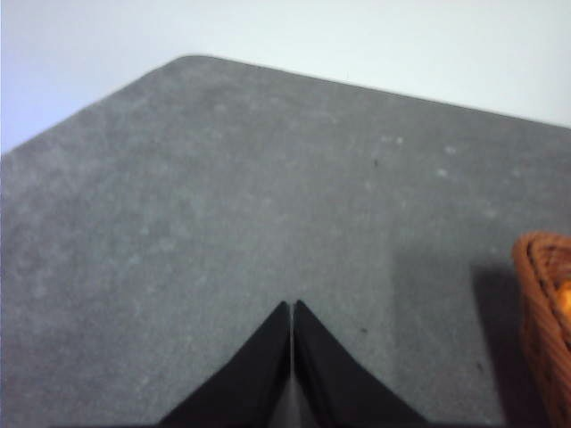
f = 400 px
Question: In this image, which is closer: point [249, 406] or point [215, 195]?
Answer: point [249, 406]

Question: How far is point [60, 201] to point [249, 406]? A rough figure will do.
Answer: about 33 cm

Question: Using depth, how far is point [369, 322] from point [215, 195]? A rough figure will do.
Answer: about 18 cm

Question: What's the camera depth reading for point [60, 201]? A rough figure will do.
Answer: about 34 cm

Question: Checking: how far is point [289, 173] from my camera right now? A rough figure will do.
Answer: about 43 cm

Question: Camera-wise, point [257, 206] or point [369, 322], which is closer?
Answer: point [369, 322]

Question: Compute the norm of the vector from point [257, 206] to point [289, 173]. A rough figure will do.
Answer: about 7 cm

